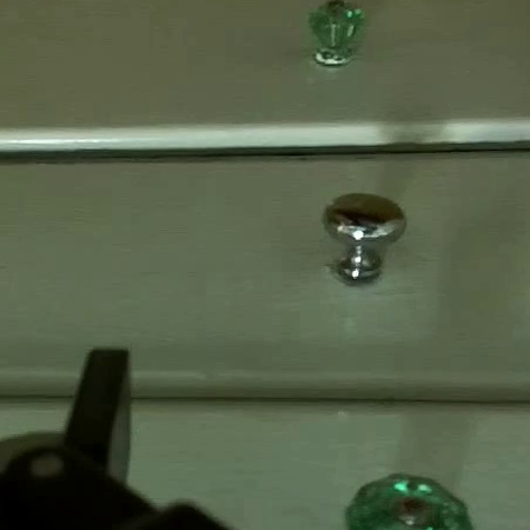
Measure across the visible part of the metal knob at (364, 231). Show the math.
Real size ≈ 3.4 cm
Edges: (364, 193), (364, 283)
Size in pixels = 283 - 193 = 90 px
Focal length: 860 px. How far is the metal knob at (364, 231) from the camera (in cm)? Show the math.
Distance from the camera = focal length * real size / size in pixels = 860 * 3.4 / 90 = 32.5 cm
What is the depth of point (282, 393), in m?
0.29
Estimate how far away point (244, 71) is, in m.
0.47
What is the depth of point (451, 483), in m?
0.25
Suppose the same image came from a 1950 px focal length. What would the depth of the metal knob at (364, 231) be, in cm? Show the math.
Distance from the camera = focal length * real size / size in pixels = 1950 * 3.4 / 90 = 73.7 cm
